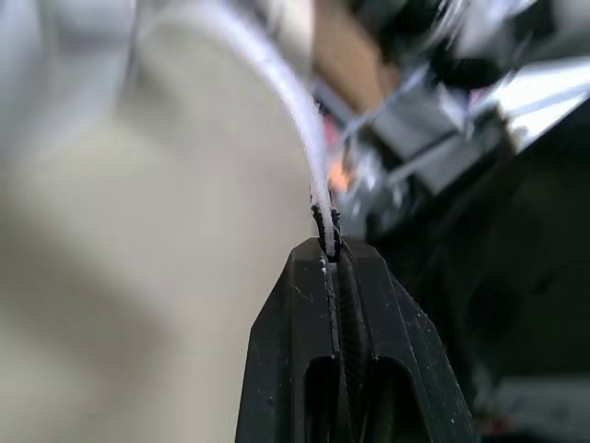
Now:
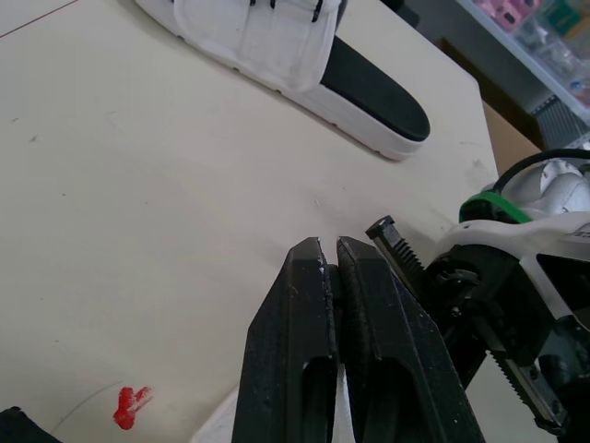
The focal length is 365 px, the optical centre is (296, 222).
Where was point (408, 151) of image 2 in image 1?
out of view
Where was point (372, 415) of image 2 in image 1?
on the gripper
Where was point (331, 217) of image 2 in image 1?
out of view
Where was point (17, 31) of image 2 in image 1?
out of view
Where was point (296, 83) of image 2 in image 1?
out of view
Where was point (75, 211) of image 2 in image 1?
out of view
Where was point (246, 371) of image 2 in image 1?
on the gripper
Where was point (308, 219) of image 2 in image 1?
out of view
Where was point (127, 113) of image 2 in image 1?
out of view
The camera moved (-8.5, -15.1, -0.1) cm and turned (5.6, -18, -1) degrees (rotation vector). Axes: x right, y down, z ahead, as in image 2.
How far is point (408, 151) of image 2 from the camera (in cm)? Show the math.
Match in image 1: out of view, so can't triangulate
Depth ≈ 30.6 cm
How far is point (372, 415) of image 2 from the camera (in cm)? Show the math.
Match in image 1: it moves with the camera, so can't triangulate
Depth ≈ 6.2 cm
